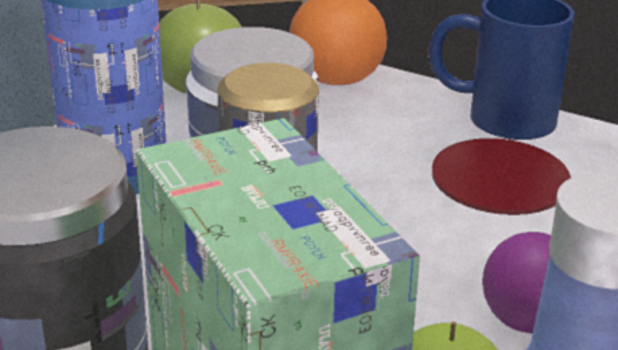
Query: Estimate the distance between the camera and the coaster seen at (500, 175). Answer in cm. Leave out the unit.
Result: 71.7
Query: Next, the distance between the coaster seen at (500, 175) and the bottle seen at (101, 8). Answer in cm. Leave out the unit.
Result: 29.0
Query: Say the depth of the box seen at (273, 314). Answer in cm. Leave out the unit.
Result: 32.7
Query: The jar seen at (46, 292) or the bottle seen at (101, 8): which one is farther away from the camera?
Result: bottle
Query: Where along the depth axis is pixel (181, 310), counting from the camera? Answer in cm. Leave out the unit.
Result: 39.3
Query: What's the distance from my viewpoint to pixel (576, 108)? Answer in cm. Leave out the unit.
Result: 265.4
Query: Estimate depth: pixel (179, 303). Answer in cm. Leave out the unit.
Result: 39.3
